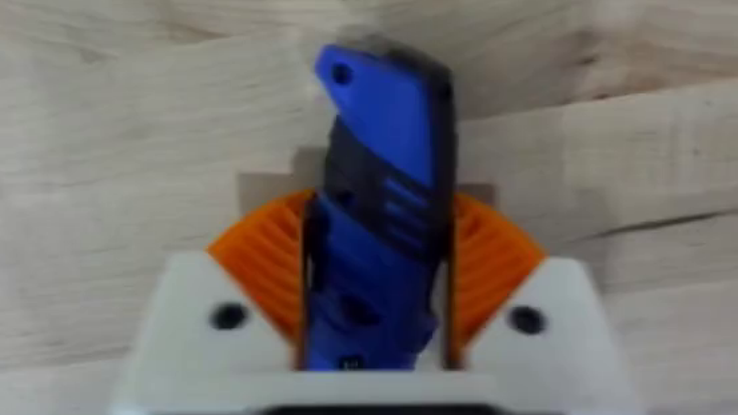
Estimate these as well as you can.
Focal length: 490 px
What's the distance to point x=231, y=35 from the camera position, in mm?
177 mm.
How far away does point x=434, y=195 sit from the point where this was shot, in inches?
7.2 in.
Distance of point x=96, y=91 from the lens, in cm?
18.6 cm.
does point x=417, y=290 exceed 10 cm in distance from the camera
Yes.
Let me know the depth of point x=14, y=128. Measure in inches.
7.6 in.
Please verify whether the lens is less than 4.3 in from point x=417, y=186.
No.
